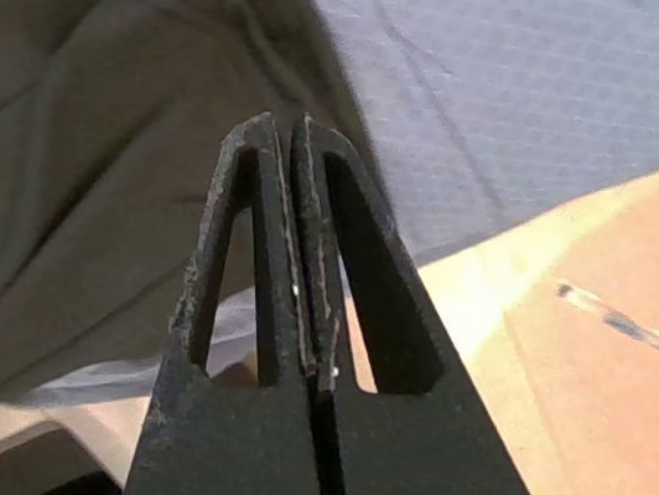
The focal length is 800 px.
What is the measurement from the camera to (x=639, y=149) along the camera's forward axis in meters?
0.32

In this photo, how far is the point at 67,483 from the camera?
0.67 metres

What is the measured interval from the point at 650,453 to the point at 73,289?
0.76 meters

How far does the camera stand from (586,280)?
850 millimetres

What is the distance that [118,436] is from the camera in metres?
0.65

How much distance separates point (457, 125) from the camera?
0.29 meters

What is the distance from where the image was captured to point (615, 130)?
30.4 centimetres

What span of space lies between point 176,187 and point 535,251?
0.62 meters

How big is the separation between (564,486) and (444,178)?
26.99 inches

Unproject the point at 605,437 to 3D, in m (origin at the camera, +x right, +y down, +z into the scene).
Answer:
(0.275, 0.191, 0.888)

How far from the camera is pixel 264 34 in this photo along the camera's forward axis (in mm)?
269

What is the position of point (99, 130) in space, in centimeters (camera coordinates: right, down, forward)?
(-7.9, -4.0, 26.4)

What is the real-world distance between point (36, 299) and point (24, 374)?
0.04m

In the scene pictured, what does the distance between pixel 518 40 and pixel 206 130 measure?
0.11 metres

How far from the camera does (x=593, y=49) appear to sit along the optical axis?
0.925 feet

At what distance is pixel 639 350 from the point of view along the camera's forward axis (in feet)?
2.84

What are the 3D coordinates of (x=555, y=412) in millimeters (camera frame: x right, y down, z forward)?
(226, 167, 883)

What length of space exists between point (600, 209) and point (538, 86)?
1.927ft
